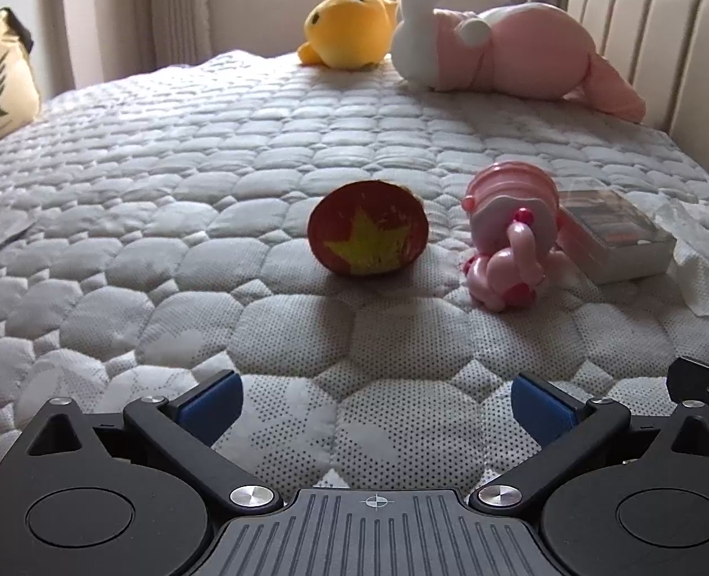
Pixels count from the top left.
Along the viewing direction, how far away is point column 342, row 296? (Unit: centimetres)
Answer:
Depth: 27.7 centimetres.
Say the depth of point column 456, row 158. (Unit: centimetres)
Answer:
Depth: 46.4 centimetres.
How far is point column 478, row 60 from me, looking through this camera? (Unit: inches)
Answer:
25.6 inches or so.
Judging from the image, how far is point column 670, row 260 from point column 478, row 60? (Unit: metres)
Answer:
The distance is about 0.543 metres.
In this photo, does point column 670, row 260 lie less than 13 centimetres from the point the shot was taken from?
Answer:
no
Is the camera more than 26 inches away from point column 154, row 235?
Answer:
no
